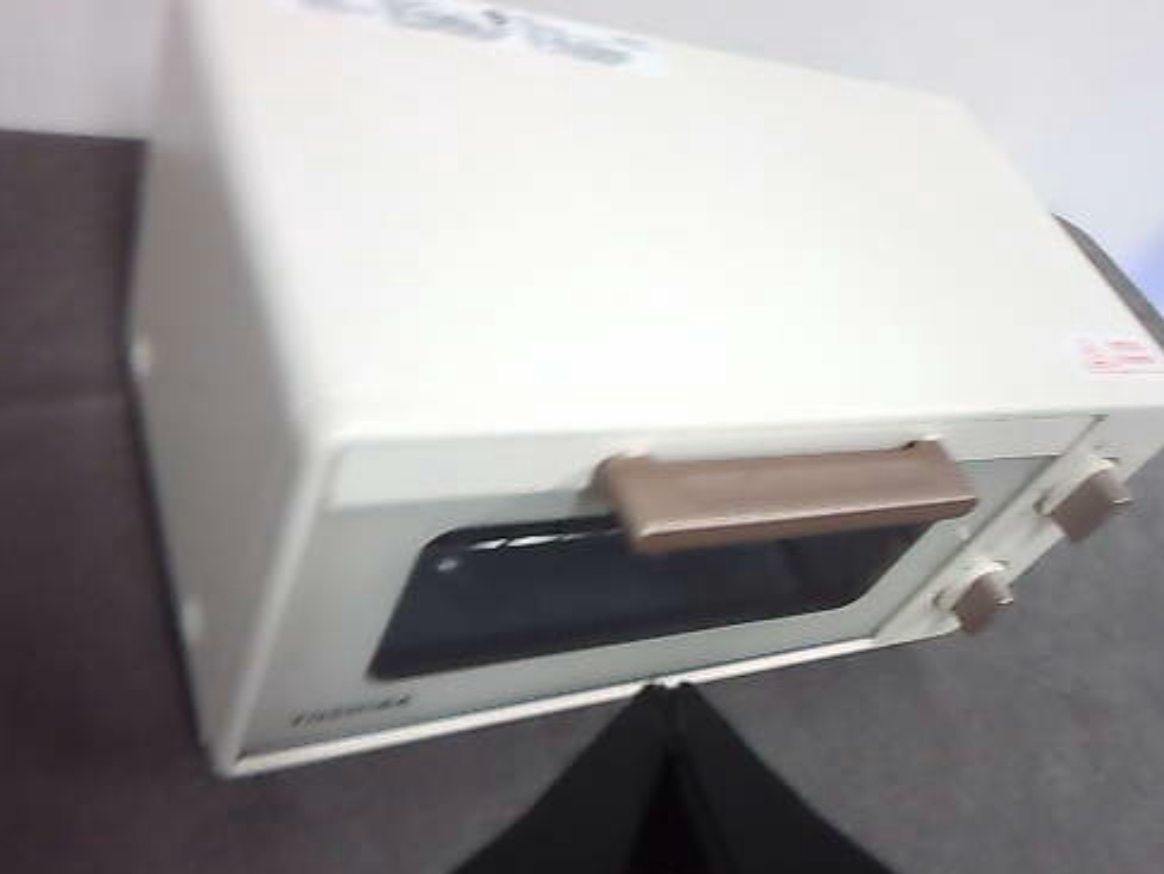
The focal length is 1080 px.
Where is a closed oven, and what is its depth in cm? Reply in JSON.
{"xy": [604, 283], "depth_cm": 32.4}
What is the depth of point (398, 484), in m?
0.273
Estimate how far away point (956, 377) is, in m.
0.372
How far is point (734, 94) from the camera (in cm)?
44.0
